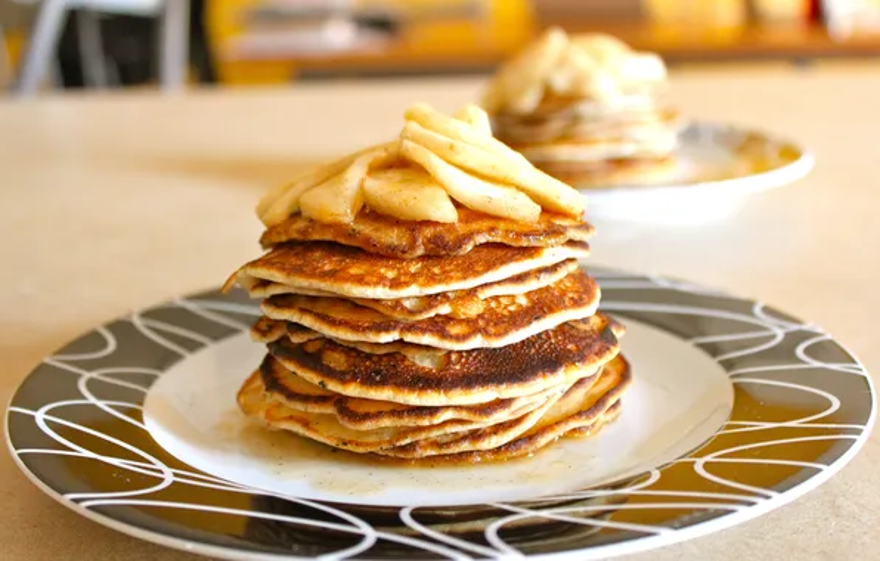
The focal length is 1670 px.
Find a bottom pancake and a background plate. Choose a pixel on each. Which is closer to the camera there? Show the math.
Bottom pancake: at (456, 433), depth ≈ 52.8 cm
Background plate: at (705, 176), depth ≈ 91.6 cm
Comparison: 52.8 < 91.6
Closer to the camera: bottom pancake
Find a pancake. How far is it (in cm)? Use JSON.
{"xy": [396, 272], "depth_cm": 52.0}
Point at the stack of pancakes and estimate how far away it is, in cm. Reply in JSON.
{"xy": [431, 334], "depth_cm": 51.5}
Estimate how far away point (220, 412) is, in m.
0.57
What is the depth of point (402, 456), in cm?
52.6
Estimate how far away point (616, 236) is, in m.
0.85
